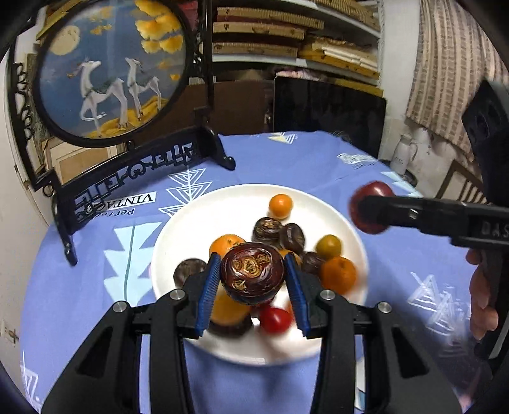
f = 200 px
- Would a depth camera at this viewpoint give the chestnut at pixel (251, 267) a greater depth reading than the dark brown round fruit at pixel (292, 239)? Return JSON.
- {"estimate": "no"}
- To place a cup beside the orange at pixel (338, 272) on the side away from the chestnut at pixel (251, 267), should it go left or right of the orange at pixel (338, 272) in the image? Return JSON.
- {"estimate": "right"}
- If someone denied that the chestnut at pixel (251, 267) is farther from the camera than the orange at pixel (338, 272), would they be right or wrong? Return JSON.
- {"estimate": "right"}
